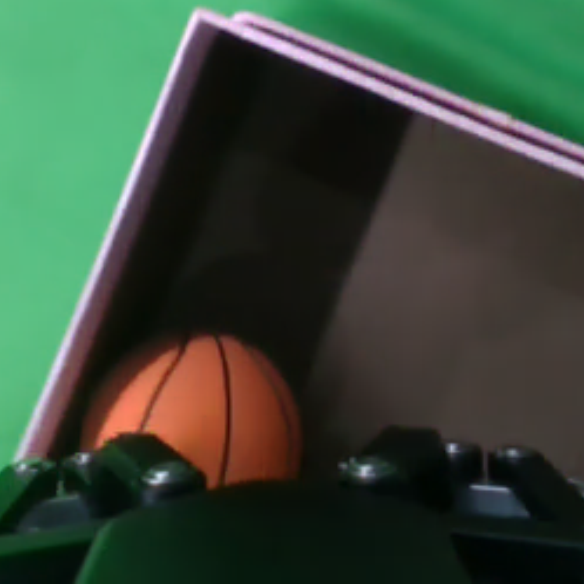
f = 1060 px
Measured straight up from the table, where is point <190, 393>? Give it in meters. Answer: 0.057 m
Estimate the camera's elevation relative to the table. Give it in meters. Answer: 0.321 m
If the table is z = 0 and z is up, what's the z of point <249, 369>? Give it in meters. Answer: 0.044 m
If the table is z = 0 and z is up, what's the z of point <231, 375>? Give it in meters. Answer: 0.049 m
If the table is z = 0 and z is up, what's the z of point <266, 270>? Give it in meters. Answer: 0.000 m
